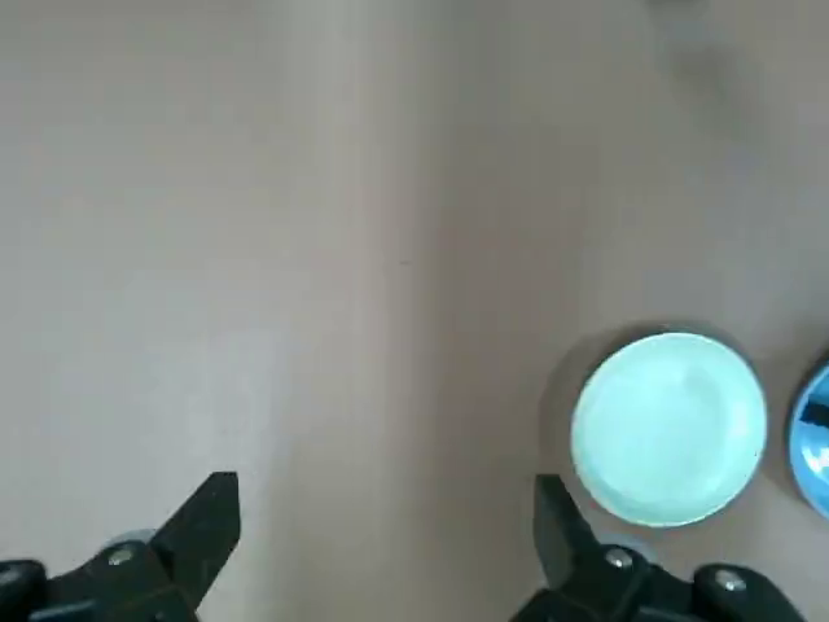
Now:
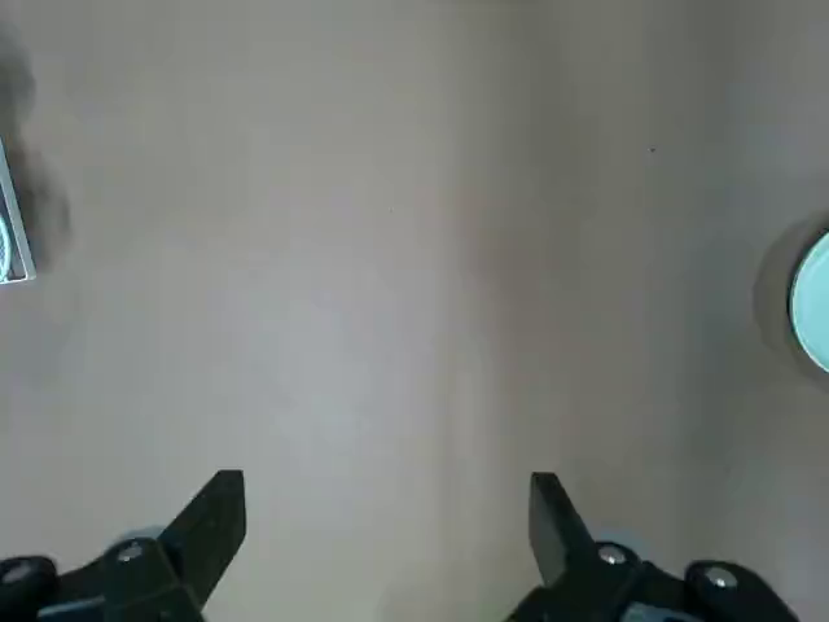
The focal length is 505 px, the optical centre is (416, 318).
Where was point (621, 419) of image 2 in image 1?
[387, 560]
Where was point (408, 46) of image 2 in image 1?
[122, 137]
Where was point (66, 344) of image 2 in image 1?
out of view
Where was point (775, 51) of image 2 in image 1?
[539, 153]
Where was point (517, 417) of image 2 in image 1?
[266, 559]
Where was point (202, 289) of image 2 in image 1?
out of view
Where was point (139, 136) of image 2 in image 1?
out of view
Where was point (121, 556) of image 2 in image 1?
on the gripper
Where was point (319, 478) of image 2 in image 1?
out of view
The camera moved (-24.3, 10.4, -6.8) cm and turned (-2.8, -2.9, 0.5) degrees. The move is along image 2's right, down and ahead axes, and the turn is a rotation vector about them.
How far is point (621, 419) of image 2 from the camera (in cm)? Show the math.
Same point in image 1: (387, 560)
Lens distortion: small
With the camera's turn undone = (387, 560) rotated by (2.8, 2.9, -0.5) degrees = (415, 530)
Disparity in x = 415 - 621 = -206 px
Pixels from centre = 415 - 416 = -1 px
Depth = (focal length * move right - pixels from centre * move ahead) / disparity = (505 * (-24.3) - (-1) * (-6.8)) / (-206) = (-12271.5 - 6.8) / (-206) = -12278.3 / (-206) = 59.6 cm
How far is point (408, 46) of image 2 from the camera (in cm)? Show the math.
Same point in image 1: (122, 137)
Lens distortion: small
With the camera's turn undone = (122, 137) rotated by (2.8, 2.9, -0.5) degrees = (149, 117)
Disparity in x = 149 - 408 = -259 px
Pixels from centre = 149 - 416 = -267 px
Depth = (focal length * move right - pixels from centre * move ahead) / disparity = (505 * (-24.3) - (-267) * (-6.8)) / (-259) = (-12271.5 - 1815.6) / (-259) = -14087.1 / (-259) = 54.4 cm
